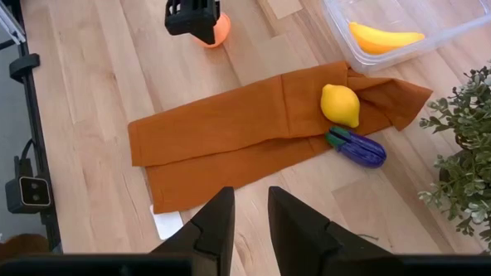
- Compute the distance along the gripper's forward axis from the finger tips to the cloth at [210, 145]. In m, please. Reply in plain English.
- Ignoring sideways offset, the cloth at [210, 145] is ahead of the fingertips along the approach axis by 0.262 meters.
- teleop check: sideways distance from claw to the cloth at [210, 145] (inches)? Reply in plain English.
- For the fingers to line up with the cloth at [210, 145], the hand should shift 1.5 inches to the left.
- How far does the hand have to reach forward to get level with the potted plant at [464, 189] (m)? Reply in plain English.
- Projected onto the approach axis, the distance from the fingertips to the potted plant at [464, 189] comes to 0.082 meters.
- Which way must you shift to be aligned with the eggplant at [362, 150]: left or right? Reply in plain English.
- To bring the tool in line with the eggplant at [362, 150], nudge it right.
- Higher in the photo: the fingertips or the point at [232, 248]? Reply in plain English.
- In the photo, the fingertips appear higher than the point at [232, 248].
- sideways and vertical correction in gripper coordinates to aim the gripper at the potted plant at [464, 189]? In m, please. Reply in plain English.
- The sideways and vertical offset from the gripper's axis to the potted plant at [464, 189] is 0.167 meters to the right and 0.041 meters down.
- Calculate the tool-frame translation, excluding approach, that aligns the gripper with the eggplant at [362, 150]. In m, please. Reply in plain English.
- The in-plane displacement from the gripper axis to the eggplant at [362, 150] amounts to 0.150 meters to the right and 0.055 meters down.
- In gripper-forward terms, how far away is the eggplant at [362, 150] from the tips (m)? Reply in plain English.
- Counting only the direction the gripper points, the eggplant at [362, 150] is ahead of the jaw tips by 0.207 meters.
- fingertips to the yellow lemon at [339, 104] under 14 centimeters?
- Nope.
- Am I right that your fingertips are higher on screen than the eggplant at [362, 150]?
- Nope.
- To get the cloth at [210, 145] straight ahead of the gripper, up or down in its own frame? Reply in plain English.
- To aim directly at the cloth at [210, 145], the end effector must shift, in its own frame, down.
